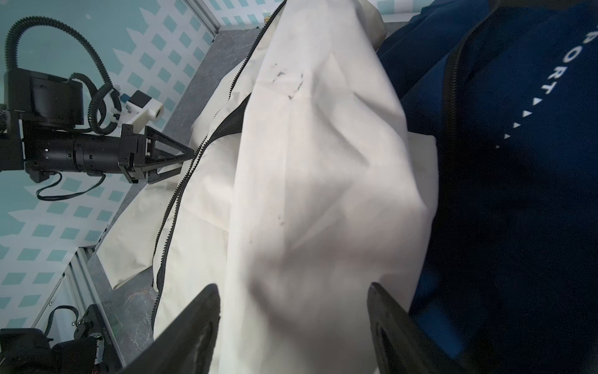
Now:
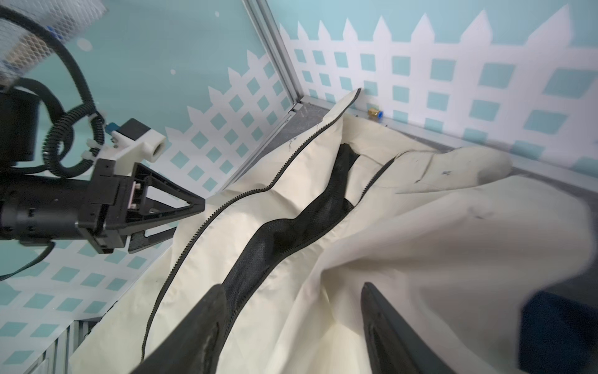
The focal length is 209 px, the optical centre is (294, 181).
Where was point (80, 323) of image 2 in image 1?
[85, 249]
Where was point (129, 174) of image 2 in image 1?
moved
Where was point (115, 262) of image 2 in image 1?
[97, 196]
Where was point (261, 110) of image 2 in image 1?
[185, 47]
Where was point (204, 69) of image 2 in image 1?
[117, 12]
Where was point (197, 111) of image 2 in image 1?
[124, 53]
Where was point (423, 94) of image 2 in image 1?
out of view
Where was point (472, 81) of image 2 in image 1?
out of view
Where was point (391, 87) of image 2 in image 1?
out of view
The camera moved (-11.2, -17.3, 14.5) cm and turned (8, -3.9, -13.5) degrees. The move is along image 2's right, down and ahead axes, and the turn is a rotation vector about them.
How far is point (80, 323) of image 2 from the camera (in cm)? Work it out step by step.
Same point in image 1: (85, 249)
Lens distortion: small, but non-square pixels can throw off triangulation
Depth by eye: about 47.1 cm
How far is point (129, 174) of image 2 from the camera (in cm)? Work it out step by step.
Same point in image 1: it moved, so can't triangulate
Depth by eye: about 24.7 cm
